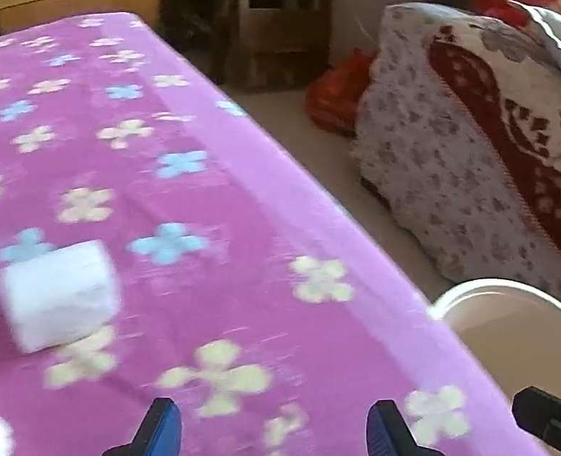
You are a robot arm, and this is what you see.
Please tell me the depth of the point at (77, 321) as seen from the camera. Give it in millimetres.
202 millimetres
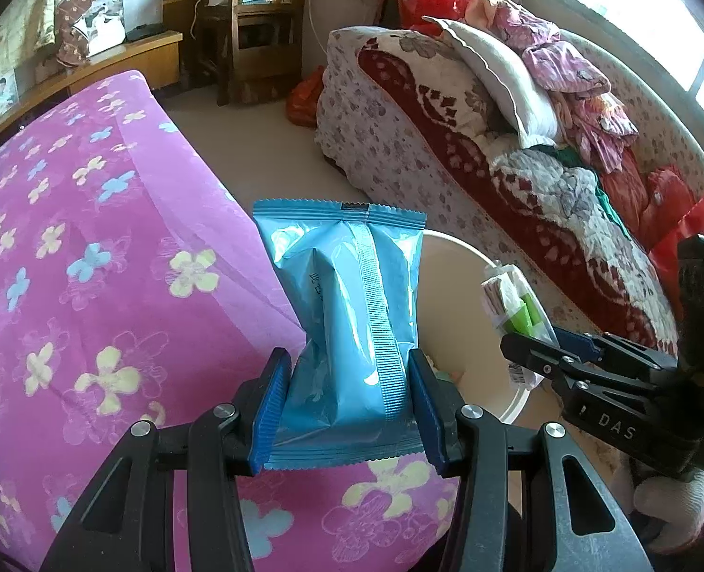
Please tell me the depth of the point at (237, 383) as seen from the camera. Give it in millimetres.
146 millimetres
